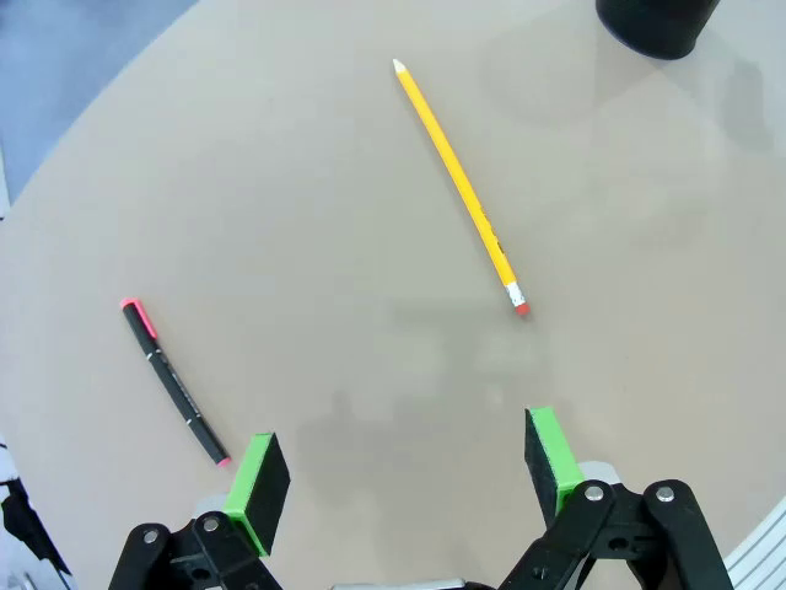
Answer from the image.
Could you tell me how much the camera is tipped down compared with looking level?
78°.

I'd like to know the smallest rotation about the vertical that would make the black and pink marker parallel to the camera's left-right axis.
52°.

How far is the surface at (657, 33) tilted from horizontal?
89°.

